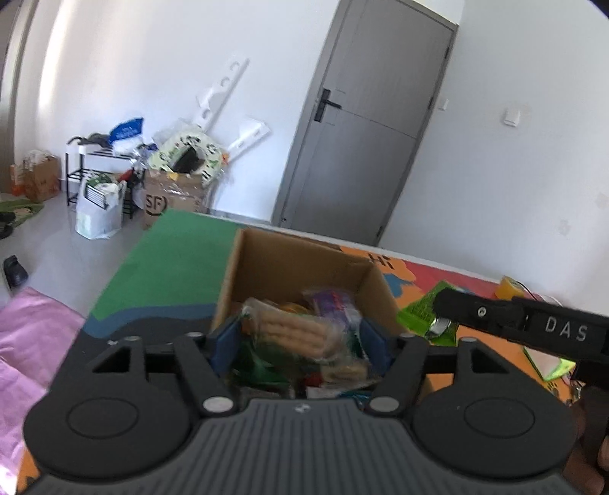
Say how far the surface at <200, 355> is from the surface at <140, 253>. Measure in millimeters. Number only.
339
Tell me the distance from the viewpoint to the surface at <200, 355>. Measure in millimeters. Number only.
83
Please give distance of the surface at <417, 120> from the surface at <243, 47>. Measure in millimeters. Number only.
1289
How far does the surface at <147, 206> sit from the surface at <489, 270> (millimeters)? Number only.
1901
Which of the surface at <140, 253> and the surface at <243, 47> is at the front, depth-wise?
surface at <140, 253>
Estimate how far from the lens the surface at <489, 270> is. Measure in millimeters. Number only.
1084
What depth does the camera see the surface at <147, 206> at (millimeters)? Number only.
1553
